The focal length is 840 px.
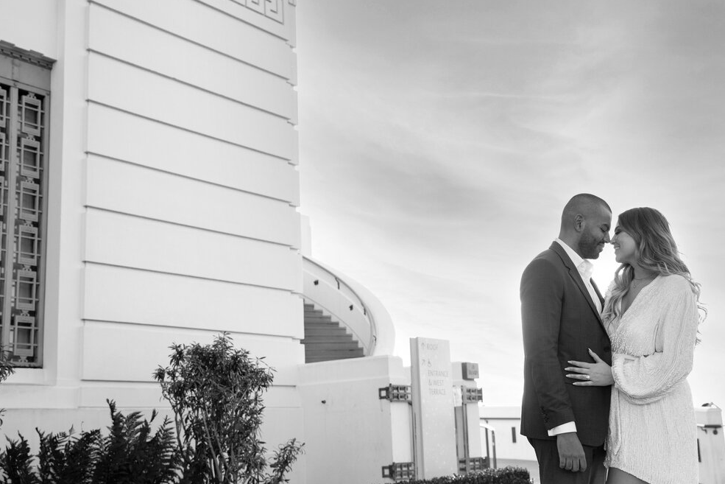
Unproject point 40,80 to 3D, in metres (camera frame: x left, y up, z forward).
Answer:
(3.51, 1.76, 9.21)

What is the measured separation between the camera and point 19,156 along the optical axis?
29.5 feet

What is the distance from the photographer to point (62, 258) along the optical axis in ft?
29.0

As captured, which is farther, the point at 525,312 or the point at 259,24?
the point at 259,24

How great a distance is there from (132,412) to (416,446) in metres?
3.40

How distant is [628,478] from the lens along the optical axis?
3.64 metres

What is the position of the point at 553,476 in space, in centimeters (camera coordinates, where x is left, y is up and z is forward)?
(-88, -107, 381)

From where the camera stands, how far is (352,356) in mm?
17589

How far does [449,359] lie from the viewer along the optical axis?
10.6 metres

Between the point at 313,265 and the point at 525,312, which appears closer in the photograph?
the point at 525,312

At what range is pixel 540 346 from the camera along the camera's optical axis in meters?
3.84

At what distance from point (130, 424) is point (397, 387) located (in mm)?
3520

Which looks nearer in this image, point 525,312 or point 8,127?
point 525,312

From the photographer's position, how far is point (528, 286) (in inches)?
158

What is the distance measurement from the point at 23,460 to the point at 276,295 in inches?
176

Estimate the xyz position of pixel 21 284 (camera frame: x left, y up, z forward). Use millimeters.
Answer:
(3552, -445, 8828)

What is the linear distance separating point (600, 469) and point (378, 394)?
6.32m

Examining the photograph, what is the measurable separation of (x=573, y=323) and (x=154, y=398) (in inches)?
258

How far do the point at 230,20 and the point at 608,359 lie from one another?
8.59m

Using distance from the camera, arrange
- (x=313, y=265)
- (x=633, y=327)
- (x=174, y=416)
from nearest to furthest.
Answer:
(x=633, y=327) → (x=174, y=416) → (x=313, y=265)

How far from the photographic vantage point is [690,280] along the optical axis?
150 inches

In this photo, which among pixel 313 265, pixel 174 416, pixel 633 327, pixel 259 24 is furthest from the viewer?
pixel 313 265

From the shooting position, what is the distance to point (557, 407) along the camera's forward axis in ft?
12.2
